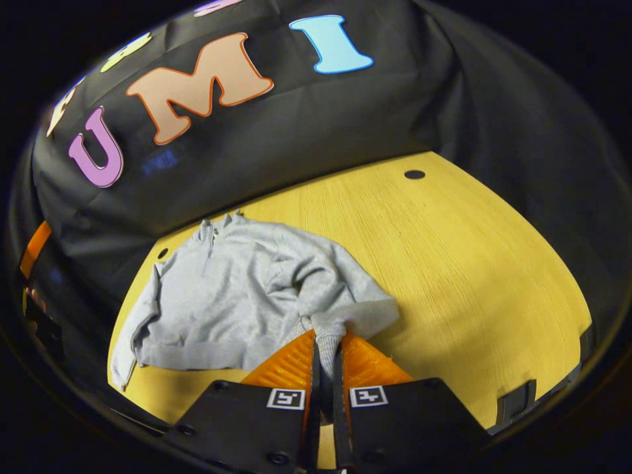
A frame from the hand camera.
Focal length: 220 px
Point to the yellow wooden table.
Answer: (460, 263)
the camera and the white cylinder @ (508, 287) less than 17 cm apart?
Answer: not visible
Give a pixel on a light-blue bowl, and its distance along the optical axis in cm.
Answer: can't see any light-blue bowl
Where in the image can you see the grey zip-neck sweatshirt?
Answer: (224, 296)
